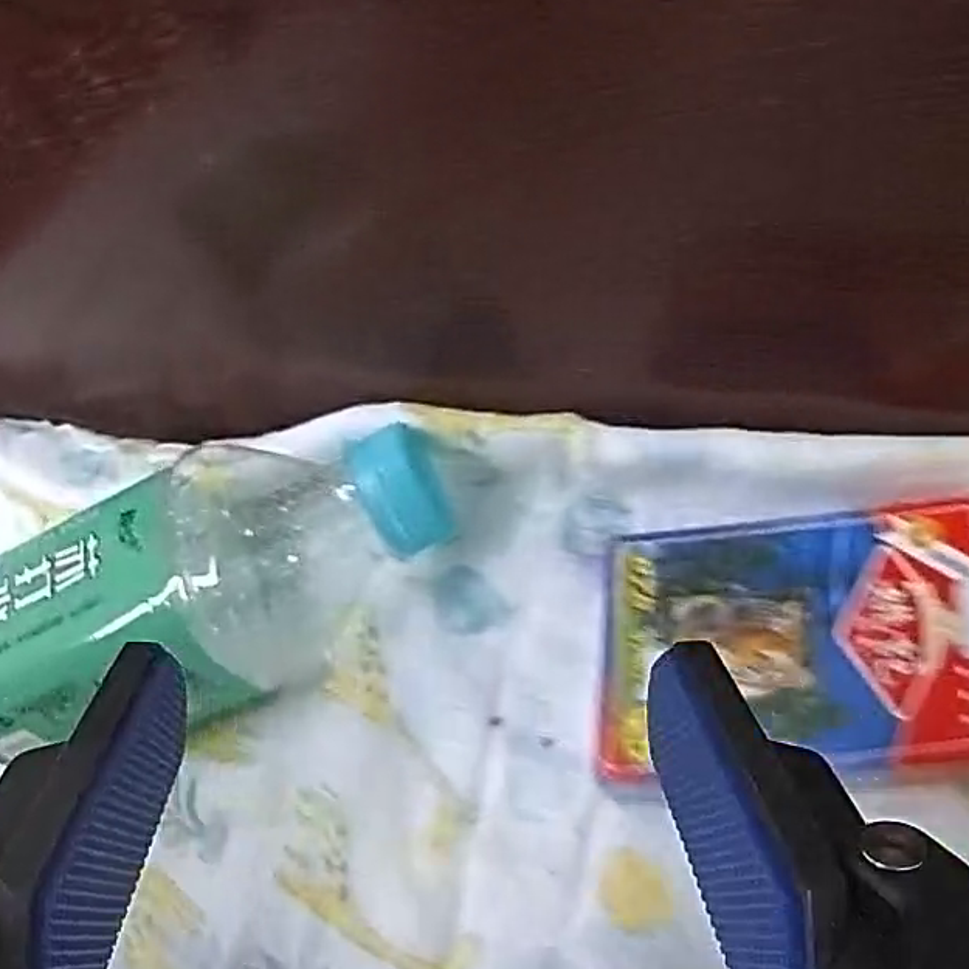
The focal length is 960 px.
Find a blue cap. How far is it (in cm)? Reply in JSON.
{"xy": [394, 475], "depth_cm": 20.4}
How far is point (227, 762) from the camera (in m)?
0.218
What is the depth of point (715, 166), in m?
0.145
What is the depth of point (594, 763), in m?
0.183
